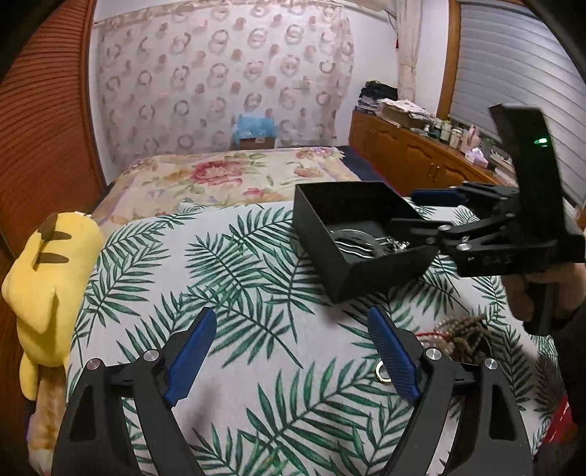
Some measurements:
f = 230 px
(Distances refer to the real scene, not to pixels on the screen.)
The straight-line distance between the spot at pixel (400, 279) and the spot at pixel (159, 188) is 102.0 centimetres.
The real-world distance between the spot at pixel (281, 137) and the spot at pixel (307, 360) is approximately 209.2 centimetres.
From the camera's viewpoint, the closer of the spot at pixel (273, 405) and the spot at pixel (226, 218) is the spot at pixel (273, 405).
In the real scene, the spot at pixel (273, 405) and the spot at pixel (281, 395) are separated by 1.0 centimetres, point to point.
